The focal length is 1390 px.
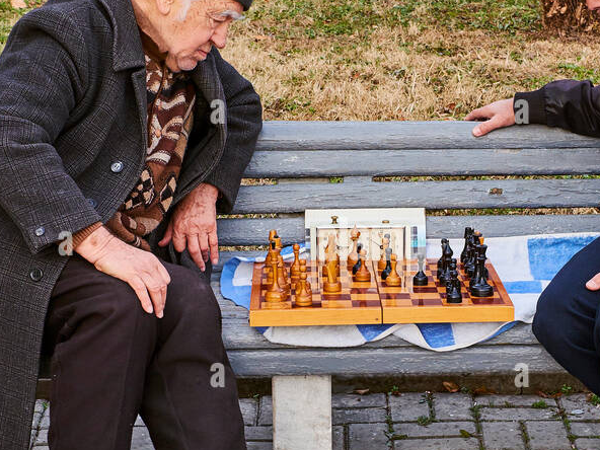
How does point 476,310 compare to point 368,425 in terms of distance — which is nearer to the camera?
point 476,310

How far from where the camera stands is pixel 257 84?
7.77 metres

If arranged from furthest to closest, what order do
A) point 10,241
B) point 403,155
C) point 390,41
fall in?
point 390,41 → point 403,155 → point 10,241

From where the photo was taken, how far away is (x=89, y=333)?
3.54m

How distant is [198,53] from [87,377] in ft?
3.04

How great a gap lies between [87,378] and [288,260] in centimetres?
87

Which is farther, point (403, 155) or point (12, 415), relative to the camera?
point (403, 155)

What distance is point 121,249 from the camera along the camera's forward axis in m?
3.62

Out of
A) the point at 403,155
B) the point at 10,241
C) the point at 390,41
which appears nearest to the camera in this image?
the point at 10,241

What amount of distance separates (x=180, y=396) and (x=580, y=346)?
110 cm

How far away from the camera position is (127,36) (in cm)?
376

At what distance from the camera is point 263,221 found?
14.5 feet

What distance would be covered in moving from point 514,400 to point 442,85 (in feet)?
10.7

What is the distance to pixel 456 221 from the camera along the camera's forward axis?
452 cm

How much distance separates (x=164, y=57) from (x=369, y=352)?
3.26 ft

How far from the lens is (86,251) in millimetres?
3600

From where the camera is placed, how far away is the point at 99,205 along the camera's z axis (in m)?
3.75

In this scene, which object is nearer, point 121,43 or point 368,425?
point 121,43

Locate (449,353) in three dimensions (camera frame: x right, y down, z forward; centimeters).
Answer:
(42, 36, 383)

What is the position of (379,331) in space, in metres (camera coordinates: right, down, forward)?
(0.22, 0.29, 3.81)

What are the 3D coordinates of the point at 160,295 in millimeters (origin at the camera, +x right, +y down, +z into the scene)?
(-357, 181, 3573)

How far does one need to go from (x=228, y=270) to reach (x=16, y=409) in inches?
33.6

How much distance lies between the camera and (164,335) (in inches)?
144
